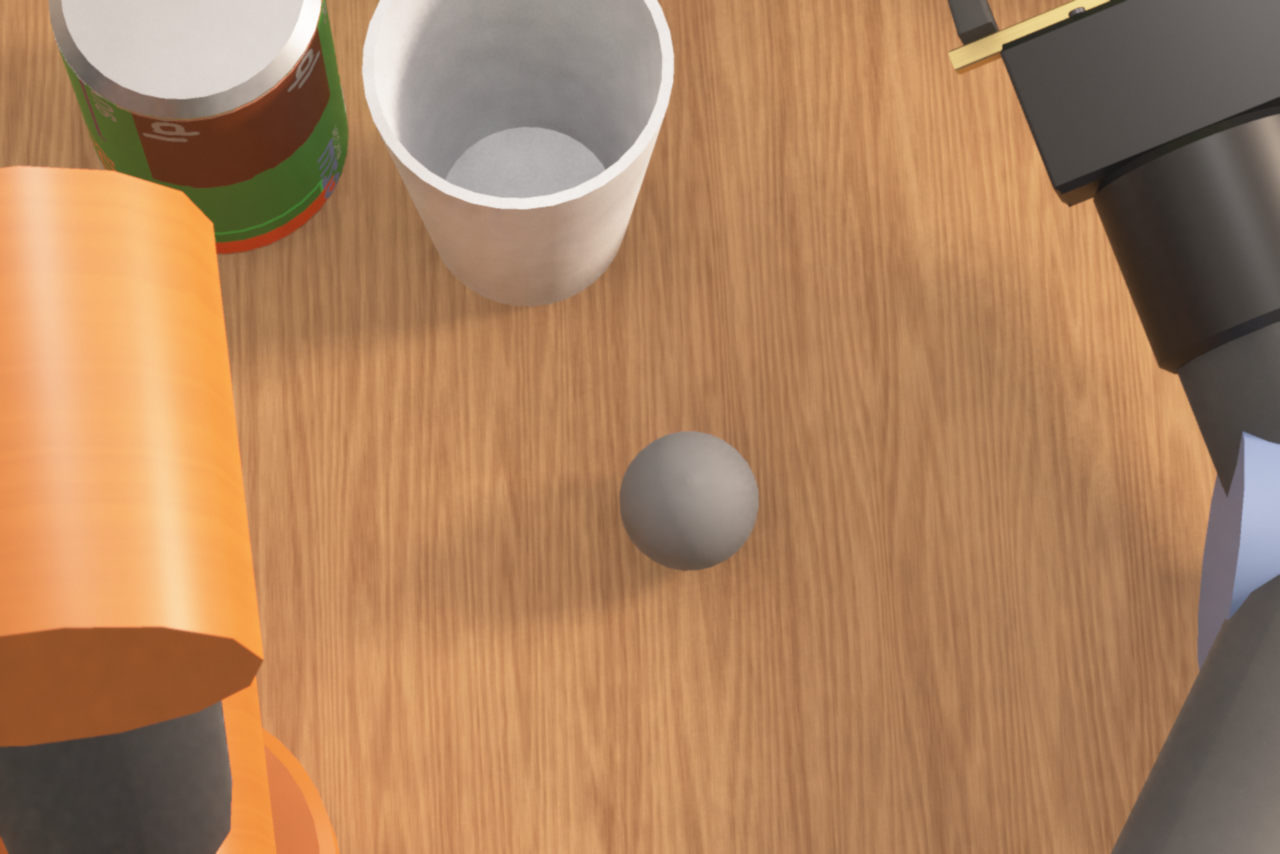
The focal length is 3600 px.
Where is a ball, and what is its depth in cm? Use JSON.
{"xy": [688, 501], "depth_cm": 100.0}
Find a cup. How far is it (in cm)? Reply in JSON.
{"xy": [521, 130], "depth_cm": 107.2}
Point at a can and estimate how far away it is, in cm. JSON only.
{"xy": [213, 104], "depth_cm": 96.2}
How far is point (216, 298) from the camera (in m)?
0.642
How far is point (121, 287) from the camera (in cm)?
61.4
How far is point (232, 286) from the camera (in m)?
1.061
